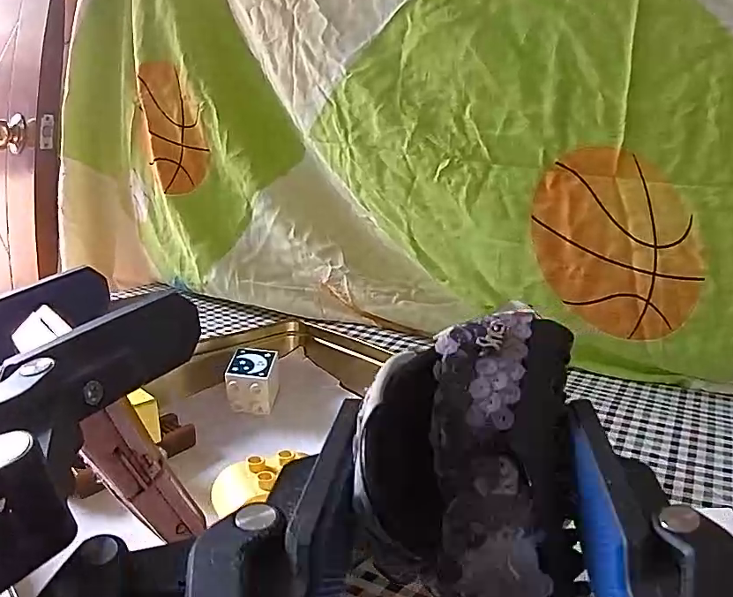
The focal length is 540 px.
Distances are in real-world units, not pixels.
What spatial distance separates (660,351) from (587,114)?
214 mm

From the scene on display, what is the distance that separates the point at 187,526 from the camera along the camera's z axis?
0.14m

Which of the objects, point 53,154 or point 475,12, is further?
point 53,154

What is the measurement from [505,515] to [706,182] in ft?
1.28

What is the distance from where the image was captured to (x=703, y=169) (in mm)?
364

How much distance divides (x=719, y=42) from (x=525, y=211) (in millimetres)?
225

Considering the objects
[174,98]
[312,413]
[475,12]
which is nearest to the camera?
[312,413]

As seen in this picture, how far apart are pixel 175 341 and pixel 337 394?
296 millimetres

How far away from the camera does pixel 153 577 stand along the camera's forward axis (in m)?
0.07

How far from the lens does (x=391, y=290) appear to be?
553 mm

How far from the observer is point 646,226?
0.40 metres

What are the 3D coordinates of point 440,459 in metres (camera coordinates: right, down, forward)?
(0.014, 0.031, 0.101)

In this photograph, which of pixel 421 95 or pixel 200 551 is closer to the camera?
pixel 200 551

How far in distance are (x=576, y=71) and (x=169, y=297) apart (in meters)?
0.39

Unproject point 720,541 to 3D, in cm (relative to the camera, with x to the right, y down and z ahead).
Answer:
(4.9, 3.7, 6.1)

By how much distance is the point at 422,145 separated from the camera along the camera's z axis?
472 mm

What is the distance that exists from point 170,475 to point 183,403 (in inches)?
9.95

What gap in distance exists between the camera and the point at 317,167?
21.77 inches

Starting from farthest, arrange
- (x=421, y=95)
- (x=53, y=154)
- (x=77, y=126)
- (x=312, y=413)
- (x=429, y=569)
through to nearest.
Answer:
(x=53, y=154), (x=77, y=126), (x=421, y=95), (x=312, y=413), (x=429, y=569)

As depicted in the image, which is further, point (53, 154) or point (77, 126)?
point (53, 154)

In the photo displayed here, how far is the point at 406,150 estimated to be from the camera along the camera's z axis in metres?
0.48

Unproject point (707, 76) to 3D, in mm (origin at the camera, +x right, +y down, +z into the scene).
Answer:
(268, -179, 345)

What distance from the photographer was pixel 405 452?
3.96 inches
